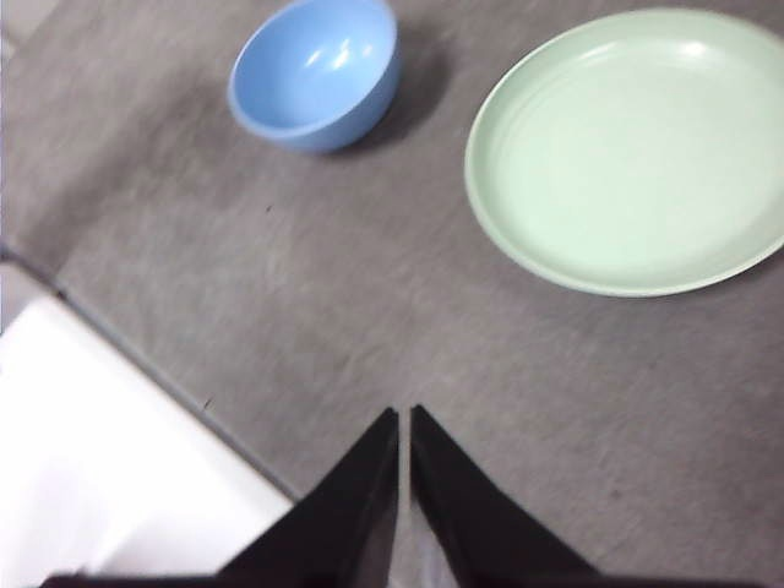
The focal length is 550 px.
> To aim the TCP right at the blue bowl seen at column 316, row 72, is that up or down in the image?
up
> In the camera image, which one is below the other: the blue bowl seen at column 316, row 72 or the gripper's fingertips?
the gripper's fingertips
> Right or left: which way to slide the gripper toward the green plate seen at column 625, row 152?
right
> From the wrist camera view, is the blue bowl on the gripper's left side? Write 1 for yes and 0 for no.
1
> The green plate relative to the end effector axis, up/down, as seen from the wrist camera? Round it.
up 3 cm
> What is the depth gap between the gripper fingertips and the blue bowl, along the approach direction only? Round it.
40 cm
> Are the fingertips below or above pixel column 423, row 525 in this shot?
above
